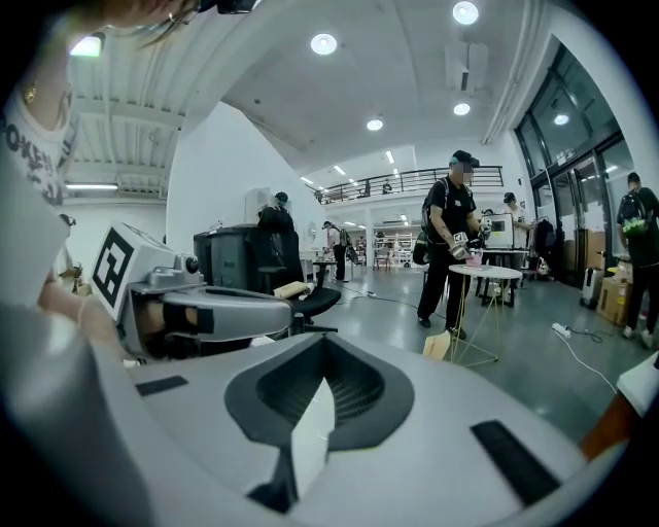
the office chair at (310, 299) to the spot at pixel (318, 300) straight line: 0.06 m
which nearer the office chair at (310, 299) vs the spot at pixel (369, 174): The office chair at (310, 299)
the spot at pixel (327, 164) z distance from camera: 6.90 m
